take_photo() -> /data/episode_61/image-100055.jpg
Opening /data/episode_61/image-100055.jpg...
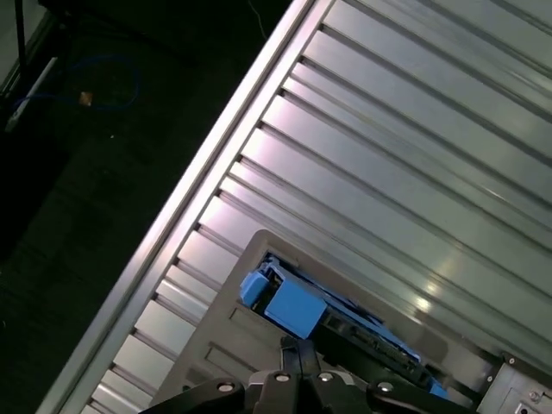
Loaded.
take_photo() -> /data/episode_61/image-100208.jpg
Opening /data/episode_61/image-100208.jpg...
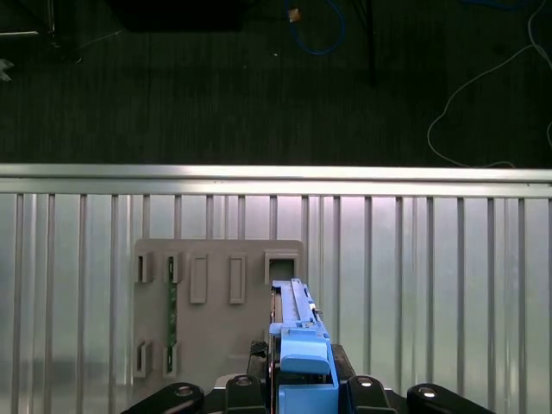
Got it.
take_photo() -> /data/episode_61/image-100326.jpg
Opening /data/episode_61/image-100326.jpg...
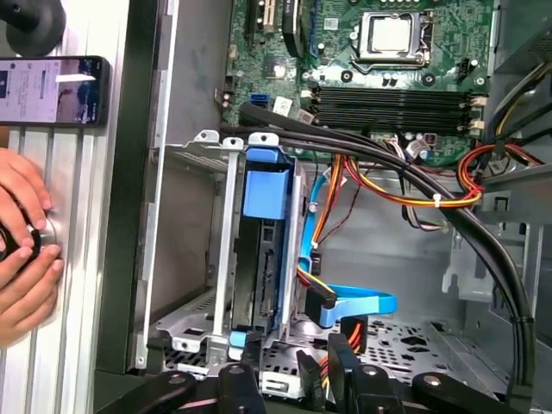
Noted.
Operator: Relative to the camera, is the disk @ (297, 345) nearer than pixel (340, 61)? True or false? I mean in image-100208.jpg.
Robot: True
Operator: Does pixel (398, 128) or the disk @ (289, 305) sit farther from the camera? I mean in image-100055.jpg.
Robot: Pixel (398, 128)
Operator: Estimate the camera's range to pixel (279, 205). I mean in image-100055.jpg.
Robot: 33.6 cm
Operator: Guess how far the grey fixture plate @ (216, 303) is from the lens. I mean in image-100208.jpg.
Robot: 41.0 cm
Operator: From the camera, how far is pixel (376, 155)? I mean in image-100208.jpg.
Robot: 125.7 cm
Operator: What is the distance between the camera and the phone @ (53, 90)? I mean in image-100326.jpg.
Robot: 38.2 cm
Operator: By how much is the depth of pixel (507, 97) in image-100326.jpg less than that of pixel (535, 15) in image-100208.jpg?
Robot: 99.4 cm
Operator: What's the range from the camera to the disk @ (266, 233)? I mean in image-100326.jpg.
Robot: 19.8 cm
